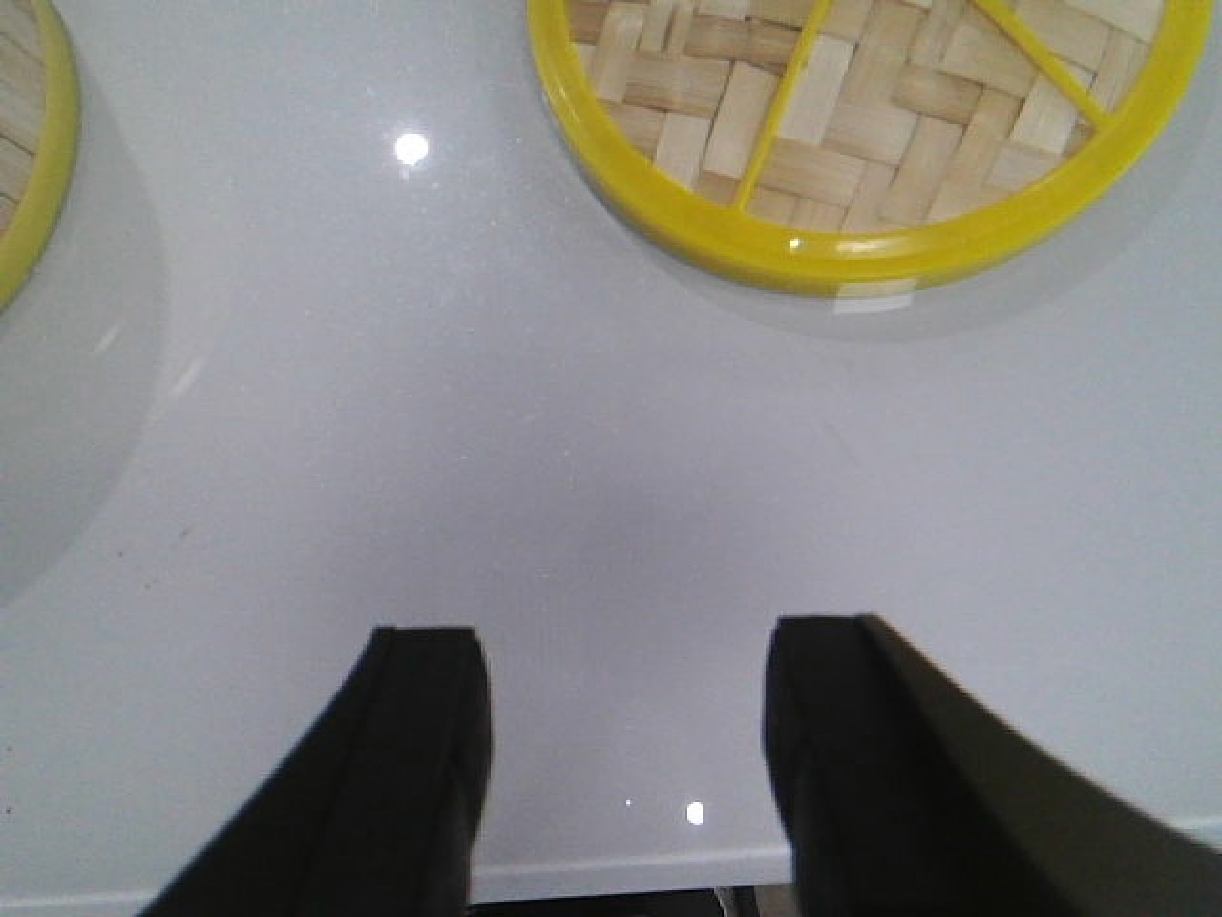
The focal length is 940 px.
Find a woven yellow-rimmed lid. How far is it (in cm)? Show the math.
Pixel: (833, 148)
Edges: (571, 147), (1144, 147)
Span in pixels = 1144 − 571 = 573 px
True span ≈ 17.7 cm
Distance = focal length × true span ÷ span in pixels = 940 × 17.7 ÷ 573 = 29.0 cm
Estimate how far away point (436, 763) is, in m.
0.09
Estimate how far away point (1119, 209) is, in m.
0.31
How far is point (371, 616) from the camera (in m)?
0.31
